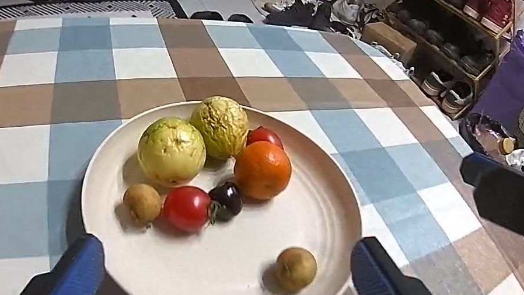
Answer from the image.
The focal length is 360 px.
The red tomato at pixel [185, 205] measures 1.6 in across.
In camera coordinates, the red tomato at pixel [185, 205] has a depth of 11.6 in.
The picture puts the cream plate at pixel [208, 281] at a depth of 11.1 in.
